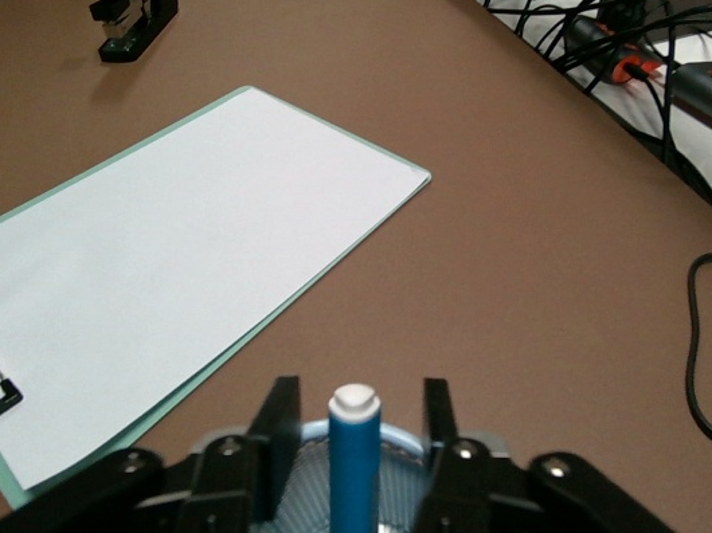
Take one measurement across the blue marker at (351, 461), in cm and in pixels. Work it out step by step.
Actual size ≈ 1.4 cm
Endpoints: (329, 461), (379, 461)
Size in the image = 379 - 329 = 50 px
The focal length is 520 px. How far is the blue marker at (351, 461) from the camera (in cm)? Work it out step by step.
Depth = focal length × actual size / size in the image = 520 × 1.4 / 50 = 14.6 cm
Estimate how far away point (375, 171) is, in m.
0.401
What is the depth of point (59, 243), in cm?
35.1
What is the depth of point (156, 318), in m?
0.306
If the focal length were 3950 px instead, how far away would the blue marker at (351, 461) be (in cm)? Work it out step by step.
Depth = focal length × actual size / size in the image = 3950 × 1.4 / 50 = 110.6 cm
